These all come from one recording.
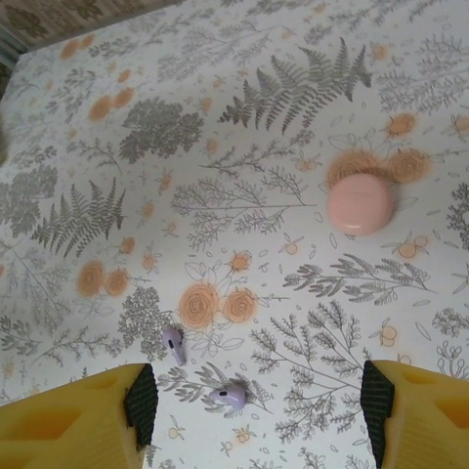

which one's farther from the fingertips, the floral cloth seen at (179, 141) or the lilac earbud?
the floral cloth
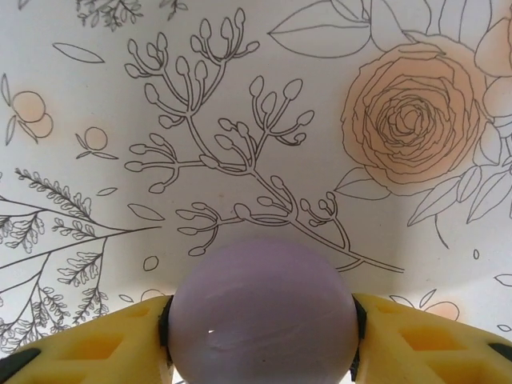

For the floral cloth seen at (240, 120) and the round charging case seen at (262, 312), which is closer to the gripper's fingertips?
the round charging case
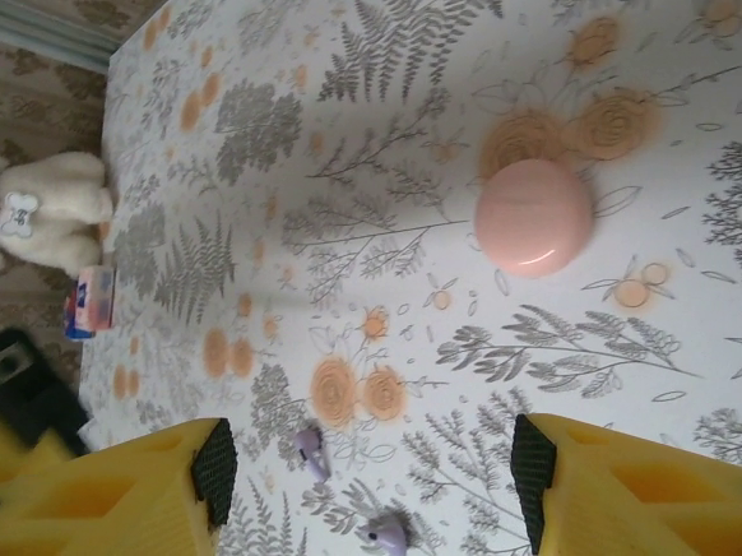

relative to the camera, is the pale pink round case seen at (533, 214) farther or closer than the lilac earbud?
closer
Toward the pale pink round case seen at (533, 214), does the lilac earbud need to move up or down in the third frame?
up
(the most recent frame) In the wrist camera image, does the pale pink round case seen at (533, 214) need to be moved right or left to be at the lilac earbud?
left
